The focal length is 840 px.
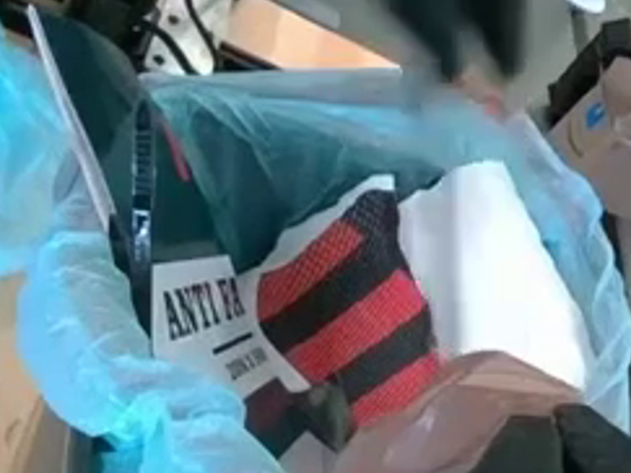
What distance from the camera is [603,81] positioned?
2.418 metres

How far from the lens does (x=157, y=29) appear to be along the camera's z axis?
683 mm

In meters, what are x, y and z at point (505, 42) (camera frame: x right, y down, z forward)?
(0.075, -0.076, 0.328)

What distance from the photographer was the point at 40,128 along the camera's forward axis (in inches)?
21.87

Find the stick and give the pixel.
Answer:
[76,115]

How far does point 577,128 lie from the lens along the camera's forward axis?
2.509 metres

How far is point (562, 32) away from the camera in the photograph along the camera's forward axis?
308.9 centimetres

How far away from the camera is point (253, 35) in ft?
2.658

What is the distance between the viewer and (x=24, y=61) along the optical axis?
584 mm

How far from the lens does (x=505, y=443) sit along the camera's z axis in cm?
8.8

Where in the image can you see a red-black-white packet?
[349, 307]
